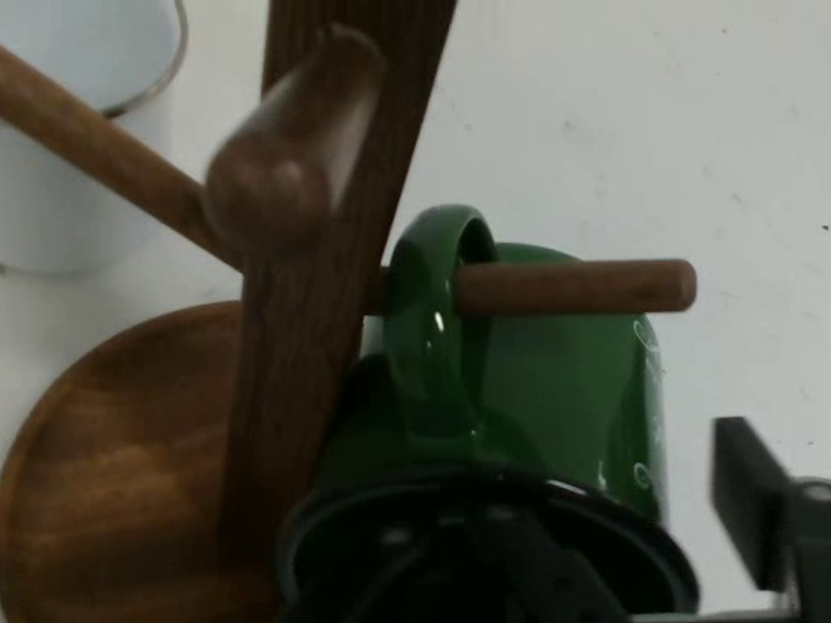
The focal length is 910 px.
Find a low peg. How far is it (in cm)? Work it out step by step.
Pixel: (575, 285)
Edge pixels: (457, 290), (696, 285)
Span in the image = sqrt((696 - 457)^2 + (290 - 285)^2) = 239 px
Actual span: about 4.2 cm
Depth = focal length * actual span / span in the image = 910 * 4.2 / 239 = 16.0 cm
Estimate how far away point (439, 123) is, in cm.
38.5
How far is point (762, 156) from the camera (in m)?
0.435
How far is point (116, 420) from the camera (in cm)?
26.7
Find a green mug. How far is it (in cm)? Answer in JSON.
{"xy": [554, 379], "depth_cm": 18.3}
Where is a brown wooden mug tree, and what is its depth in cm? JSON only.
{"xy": [317, 303], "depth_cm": 15.8}
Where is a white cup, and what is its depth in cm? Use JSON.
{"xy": [67, 206], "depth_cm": 26.8}
